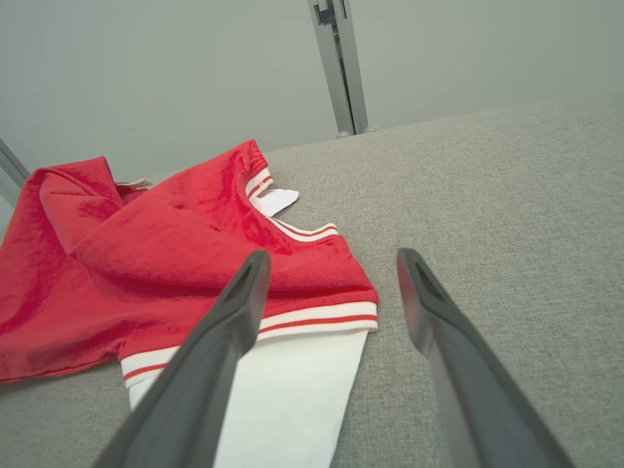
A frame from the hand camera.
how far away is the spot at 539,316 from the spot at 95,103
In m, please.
1.001 m
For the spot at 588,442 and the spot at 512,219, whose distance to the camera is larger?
the spot at 512,219
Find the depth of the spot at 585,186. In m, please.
0.230 m
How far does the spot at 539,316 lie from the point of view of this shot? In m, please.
0.167 m
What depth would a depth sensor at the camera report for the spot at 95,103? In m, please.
0.810 m
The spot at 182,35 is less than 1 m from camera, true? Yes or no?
yes
